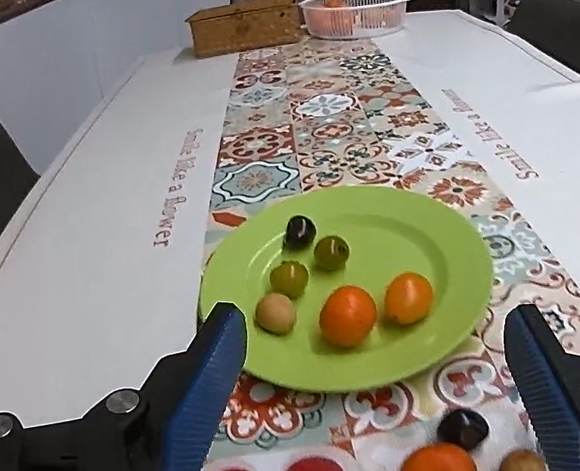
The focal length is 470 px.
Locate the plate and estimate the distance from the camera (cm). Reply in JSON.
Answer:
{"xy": [448, 259], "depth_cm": 34.4}

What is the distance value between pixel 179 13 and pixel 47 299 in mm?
1739

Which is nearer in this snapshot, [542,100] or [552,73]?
[542,100]

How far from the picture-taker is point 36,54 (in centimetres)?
137.9

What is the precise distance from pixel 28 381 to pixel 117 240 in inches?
7.29

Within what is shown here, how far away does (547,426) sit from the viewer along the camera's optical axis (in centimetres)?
8.0

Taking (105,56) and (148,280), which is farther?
(105,56)

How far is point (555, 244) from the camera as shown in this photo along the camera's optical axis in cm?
34.8

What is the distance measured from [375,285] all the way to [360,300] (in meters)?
0.061

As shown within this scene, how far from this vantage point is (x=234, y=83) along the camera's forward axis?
2.685 feet

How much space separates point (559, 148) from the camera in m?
0.466

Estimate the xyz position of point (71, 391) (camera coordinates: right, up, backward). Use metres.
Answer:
(-0.173, -0.122, -0.320)

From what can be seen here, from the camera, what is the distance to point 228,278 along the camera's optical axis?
366 mm

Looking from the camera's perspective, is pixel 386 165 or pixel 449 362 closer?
pixel 449 362

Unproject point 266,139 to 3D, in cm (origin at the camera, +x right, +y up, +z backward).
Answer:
(-3.2, 12.5, -60.2)

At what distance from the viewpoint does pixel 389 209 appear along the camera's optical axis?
404 millimetres

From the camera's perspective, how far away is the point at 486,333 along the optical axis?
295 millimetres

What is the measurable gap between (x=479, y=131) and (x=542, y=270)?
0.839ft
